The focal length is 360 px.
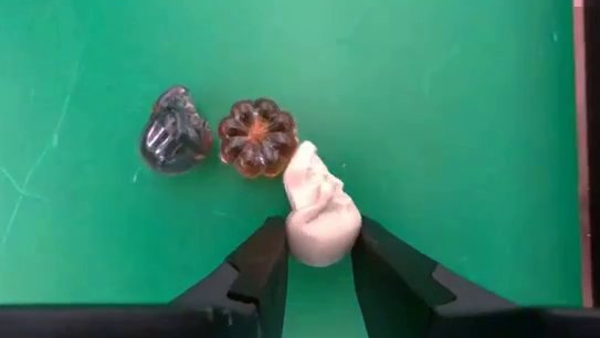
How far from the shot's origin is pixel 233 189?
11.6cm

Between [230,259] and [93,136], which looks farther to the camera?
[93,136]

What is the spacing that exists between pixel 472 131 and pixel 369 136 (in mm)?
35

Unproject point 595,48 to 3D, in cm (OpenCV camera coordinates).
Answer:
(9.8, -4.0, 12.1)

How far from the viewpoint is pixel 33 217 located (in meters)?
0.113

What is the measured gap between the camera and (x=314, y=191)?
9.7 centimetres

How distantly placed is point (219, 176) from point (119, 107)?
0.132 ft

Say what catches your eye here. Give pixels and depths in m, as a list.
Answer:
- orange pumpkin trinket (256, 138): 0.103 m
- dark trinket (177, 133): 0.099 m
- whitish-cream trinket (318, 209): 0.095 m

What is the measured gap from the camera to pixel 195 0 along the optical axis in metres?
0.116

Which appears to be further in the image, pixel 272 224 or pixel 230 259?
pixel 272 224

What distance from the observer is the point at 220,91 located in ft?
0.381

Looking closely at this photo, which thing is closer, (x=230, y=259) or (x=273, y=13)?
(x=230, y=259)

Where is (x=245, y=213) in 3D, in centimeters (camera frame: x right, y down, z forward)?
(-1.8, 1.4, 11.5)

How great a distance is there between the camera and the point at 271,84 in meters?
0.117

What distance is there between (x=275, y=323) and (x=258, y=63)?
0.079 m

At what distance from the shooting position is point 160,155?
0.100m

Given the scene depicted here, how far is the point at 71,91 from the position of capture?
116 millimetres
